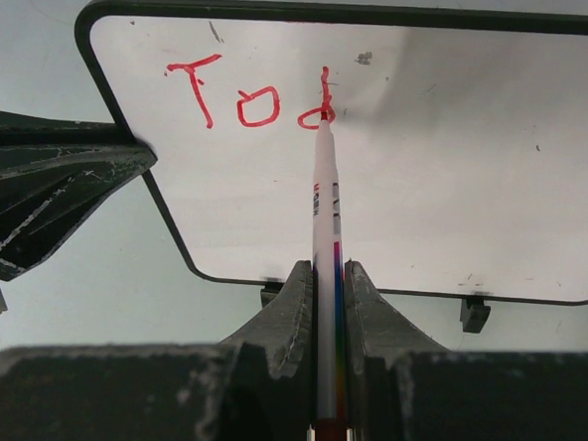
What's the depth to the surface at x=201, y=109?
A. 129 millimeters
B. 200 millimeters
B
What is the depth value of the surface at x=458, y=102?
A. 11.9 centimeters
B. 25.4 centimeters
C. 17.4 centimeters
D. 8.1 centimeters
C
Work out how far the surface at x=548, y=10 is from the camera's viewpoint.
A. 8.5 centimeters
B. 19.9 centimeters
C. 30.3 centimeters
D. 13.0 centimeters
C
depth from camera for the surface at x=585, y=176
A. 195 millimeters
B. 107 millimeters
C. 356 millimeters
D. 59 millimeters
A
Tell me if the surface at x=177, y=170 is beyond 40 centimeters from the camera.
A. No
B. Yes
A
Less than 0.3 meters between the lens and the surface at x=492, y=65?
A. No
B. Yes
B
